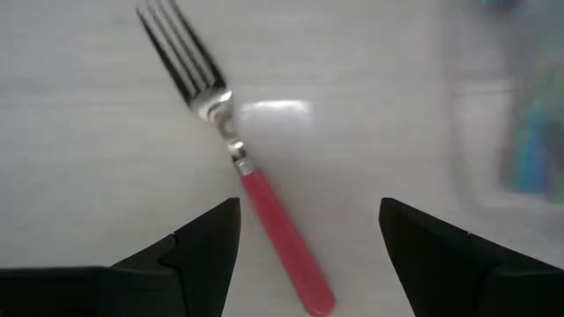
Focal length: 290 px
the red-handled fork at (265, 184) forward distance from tips along the gripper's pointing direction ... 0.071 m
the red-handled fork at (265, 184) sideways correction ... Left 0.022 m
